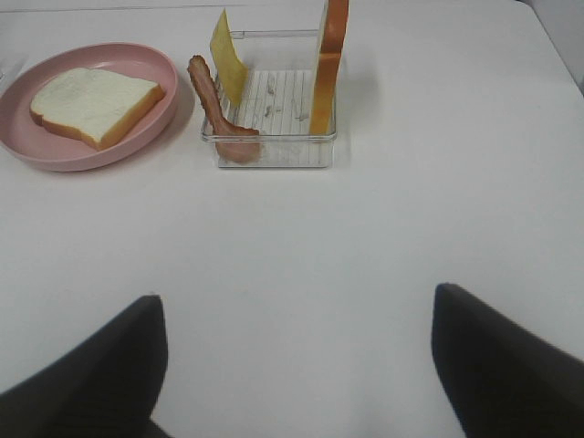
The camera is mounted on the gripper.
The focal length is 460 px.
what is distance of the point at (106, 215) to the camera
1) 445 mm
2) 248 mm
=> 1
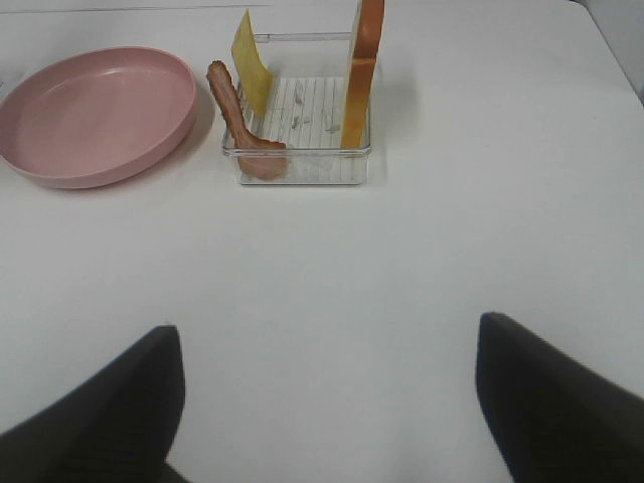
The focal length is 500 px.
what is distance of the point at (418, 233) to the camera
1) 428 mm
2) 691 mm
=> 1
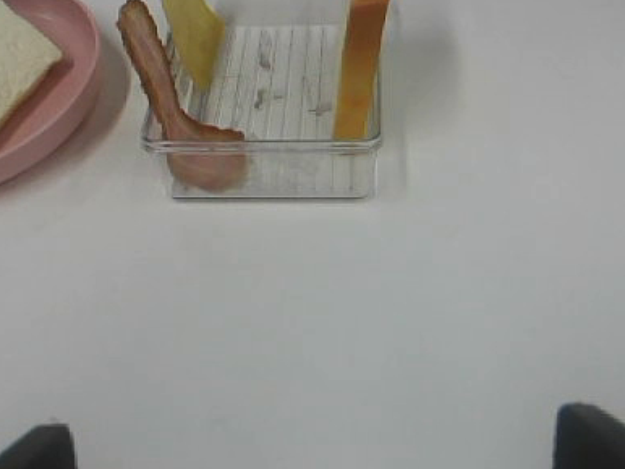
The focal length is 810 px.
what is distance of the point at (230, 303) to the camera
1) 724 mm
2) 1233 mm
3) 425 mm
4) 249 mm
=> 3
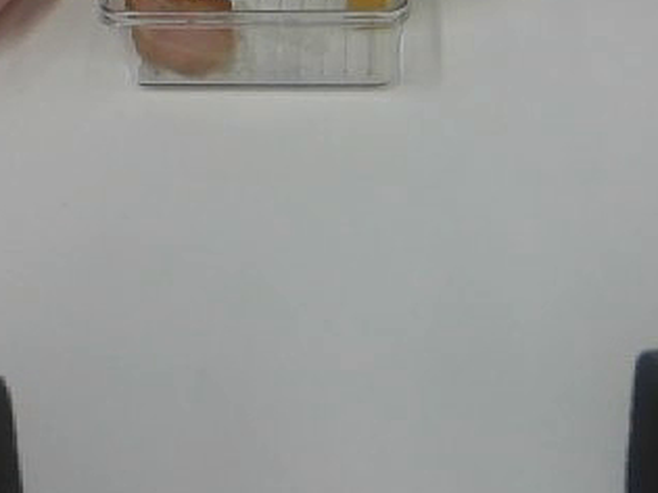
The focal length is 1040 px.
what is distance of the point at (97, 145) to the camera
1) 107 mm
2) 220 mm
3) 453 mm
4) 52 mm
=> 3
